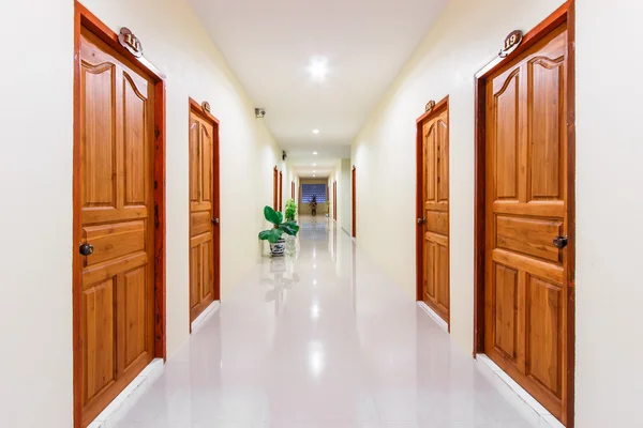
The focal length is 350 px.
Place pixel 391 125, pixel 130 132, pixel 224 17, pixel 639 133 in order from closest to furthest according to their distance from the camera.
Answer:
pixel 639 133 → pixel 130 132 → pixel 224 17 → pixel 391 125

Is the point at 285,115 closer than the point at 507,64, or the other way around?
the point at 507,64

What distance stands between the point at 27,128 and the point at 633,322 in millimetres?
2426

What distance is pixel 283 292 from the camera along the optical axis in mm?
4523

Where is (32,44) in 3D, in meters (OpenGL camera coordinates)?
(-1.13, 0.66, -1.35)

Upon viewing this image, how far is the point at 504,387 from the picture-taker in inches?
85.4

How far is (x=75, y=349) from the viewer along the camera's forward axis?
160 centimetres

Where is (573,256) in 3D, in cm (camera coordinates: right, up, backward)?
(119, -20, -163)

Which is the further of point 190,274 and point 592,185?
point 190,274

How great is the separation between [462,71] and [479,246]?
1.43 meters

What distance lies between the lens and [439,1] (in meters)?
3.05

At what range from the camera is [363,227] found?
8.34 meters

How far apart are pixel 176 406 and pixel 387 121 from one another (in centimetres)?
479

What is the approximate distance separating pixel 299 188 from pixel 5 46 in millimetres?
23786

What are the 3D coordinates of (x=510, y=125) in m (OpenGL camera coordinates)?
(1.24, 0.58, -2.26)

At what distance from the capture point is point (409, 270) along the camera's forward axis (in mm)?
4359

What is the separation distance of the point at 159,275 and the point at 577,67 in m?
2.79

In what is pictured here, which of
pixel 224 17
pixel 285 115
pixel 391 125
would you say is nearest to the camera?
pixel 224 17

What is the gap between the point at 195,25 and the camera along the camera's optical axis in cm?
324

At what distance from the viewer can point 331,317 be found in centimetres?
356

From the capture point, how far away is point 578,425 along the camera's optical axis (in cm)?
159

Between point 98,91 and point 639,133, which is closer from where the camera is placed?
point 639,133

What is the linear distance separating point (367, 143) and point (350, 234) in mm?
4427
